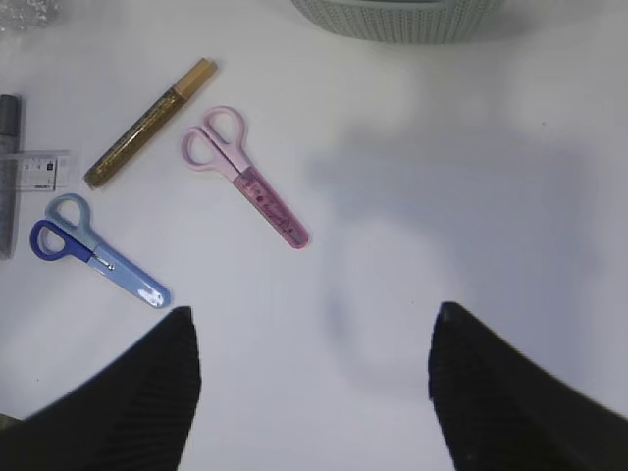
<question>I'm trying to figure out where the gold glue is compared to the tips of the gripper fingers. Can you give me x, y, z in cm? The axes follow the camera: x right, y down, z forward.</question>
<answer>(-12.0, -9.5, 23.7)</answer>
